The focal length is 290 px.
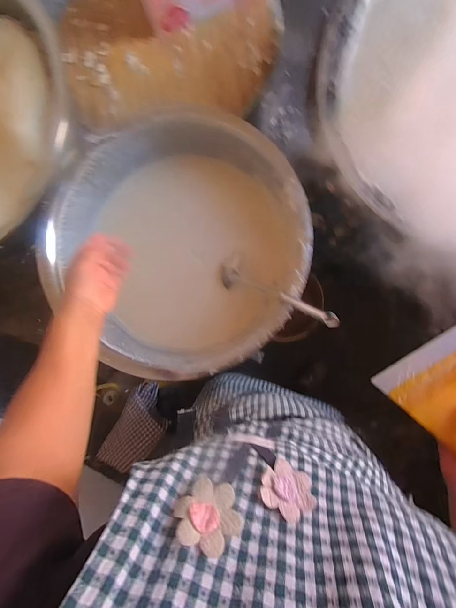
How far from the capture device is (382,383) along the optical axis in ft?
1.319

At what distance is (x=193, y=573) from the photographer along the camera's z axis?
0.153m

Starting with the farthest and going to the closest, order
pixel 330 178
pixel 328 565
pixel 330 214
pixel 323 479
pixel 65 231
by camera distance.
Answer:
1. pixel 330 214
2. pixel 65 231
3. pixel 330 178
4. pixel 323 479
5. pixel 328 565

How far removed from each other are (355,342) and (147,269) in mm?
802

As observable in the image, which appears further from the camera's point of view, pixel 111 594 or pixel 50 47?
pixel 50 47

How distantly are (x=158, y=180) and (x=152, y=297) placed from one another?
30.1 centimetres

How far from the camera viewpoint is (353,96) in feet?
1.761

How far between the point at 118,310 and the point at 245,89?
2.138 ft

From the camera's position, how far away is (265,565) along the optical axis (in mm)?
163

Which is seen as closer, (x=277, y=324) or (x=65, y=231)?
(x=277, y=324)

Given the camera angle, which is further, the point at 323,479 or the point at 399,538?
the point at 323,479

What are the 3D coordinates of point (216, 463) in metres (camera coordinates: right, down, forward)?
(-0.009, 0.121, 0.219)

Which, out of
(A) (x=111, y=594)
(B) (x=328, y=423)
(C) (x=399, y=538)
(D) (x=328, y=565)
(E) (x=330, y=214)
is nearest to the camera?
(A) (x=111, y=594)

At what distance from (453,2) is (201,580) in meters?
0.838

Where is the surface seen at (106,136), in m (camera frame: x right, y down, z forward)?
(-0.255, -0.351, 0.604)

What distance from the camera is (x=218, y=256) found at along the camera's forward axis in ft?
2.455

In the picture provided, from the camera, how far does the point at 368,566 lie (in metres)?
0.164

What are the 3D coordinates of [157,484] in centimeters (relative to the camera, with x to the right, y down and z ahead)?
(-4.6, 11.9, 19.0)

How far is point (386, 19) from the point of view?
1.671ft

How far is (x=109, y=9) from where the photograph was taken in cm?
77.9

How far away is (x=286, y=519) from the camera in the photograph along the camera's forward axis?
0.620ft

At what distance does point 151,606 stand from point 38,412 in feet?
0.765

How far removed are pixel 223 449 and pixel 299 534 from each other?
0.075 meters
